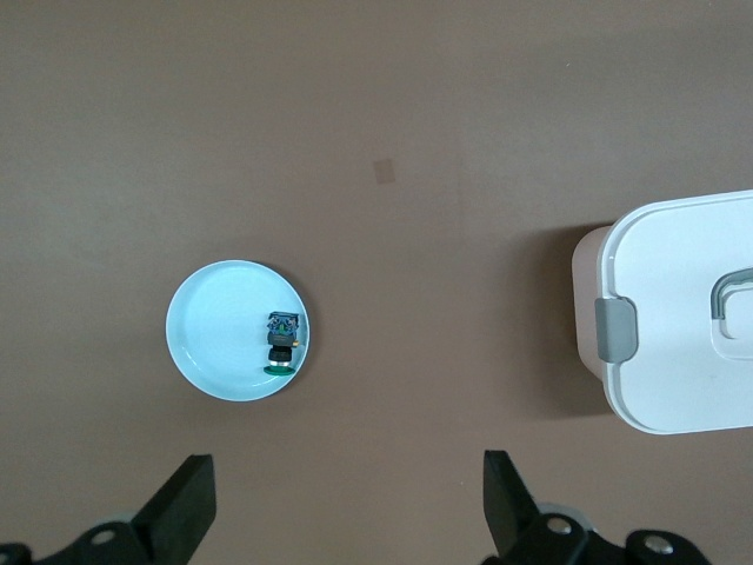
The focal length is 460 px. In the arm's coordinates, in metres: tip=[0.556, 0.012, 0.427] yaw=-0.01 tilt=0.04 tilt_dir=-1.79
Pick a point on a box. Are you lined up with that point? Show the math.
Box: pixel (677, 319)
Spot straight below the gripper: (375, 294)
Error right in the picture ≈ 0.299 m
Error up in the picture ≈ -0.010 m
Picture right, in the arm's axes = (cos(yaw), sin(yaw)) = (cos(-0.01), sin(-0.01)) = (1.000, -0.010)
Picture up, in the arm's axes = (-sin(yaw), cos(yaw)) = (0.010, 1.000)
Move = error right · picture right + error up · picture up = 0.299 · (1.000, -0.010) + (-0.010) · (0.010, 1.000) = (0.299, -0.013) m
Target = tip + move = (0.556, 0.012) + (0.299, -0.013) = (0.855, -0.001) m
Distance to move = √(0.299² + (-0.013)²) = 0.299 m
Lined up (within 0.02 m)? 0.299 ≥ 0.02, so no
